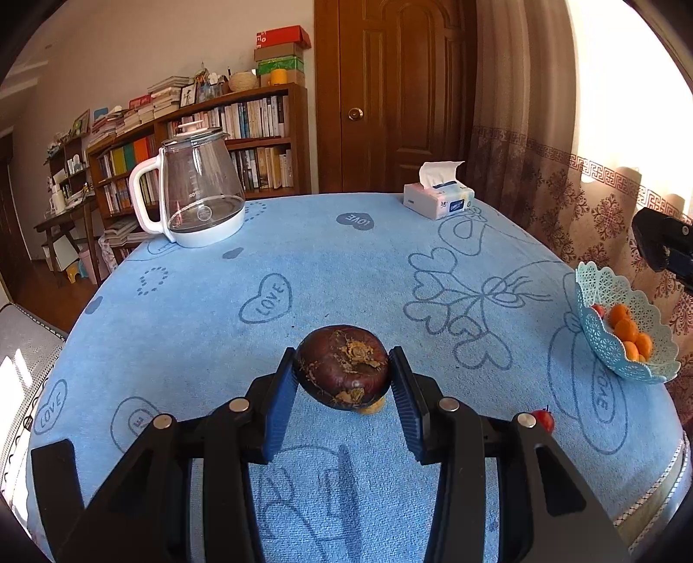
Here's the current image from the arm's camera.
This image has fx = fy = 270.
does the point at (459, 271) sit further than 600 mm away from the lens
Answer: No
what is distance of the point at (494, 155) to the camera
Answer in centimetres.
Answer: 85 cm
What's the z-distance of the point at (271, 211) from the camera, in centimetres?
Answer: 49 cm
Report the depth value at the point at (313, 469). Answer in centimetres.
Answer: 15 cm
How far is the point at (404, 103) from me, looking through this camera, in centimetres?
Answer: 109 cm
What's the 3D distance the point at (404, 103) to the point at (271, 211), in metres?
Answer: 1.08 m
